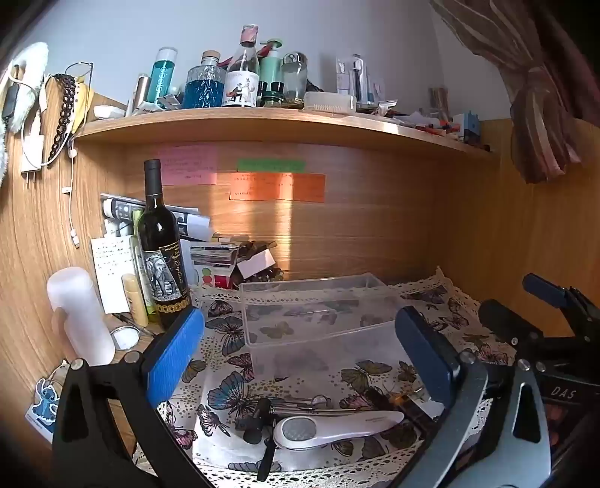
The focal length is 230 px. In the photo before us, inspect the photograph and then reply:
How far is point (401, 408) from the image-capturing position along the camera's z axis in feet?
0.688

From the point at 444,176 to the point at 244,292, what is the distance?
551 millimetres

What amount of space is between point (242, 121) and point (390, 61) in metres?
0.488

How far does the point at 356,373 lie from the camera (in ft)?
0.919

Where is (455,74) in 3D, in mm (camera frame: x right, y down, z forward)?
(442, -479, 410)

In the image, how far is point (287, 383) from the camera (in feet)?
0.857

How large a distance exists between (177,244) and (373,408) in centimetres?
36.2

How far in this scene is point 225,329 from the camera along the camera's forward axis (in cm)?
35.2

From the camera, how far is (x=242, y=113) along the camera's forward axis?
24.0 cm

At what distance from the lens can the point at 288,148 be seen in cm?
46.2

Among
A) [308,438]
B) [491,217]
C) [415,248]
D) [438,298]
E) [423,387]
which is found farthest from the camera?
[415,248]

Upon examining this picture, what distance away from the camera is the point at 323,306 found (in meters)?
0.458

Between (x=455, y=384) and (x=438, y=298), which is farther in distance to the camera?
(x=438, y=298)

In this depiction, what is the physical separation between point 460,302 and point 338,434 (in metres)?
0.431

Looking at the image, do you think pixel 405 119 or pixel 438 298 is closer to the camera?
pixel 405 119

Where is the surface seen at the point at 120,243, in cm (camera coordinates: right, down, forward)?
(-31.7, 0.1, 31.6)

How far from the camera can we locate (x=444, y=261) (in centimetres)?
50.7
